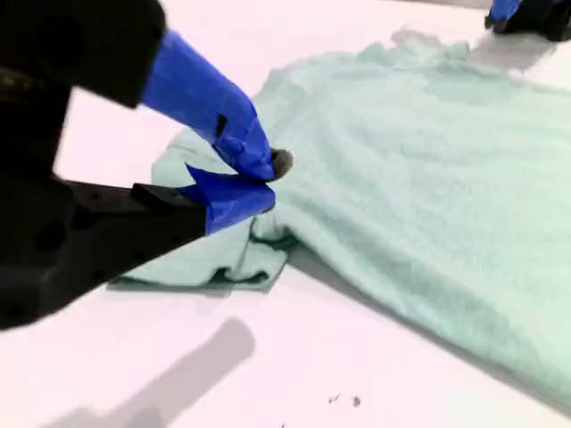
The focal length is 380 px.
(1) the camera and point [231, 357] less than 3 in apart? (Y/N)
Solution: N
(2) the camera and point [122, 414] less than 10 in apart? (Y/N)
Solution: Y
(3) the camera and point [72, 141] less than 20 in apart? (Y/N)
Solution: Y
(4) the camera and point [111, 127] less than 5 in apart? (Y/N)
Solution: N
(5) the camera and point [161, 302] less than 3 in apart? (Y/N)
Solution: N
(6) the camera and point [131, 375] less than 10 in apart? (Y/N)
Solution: Y
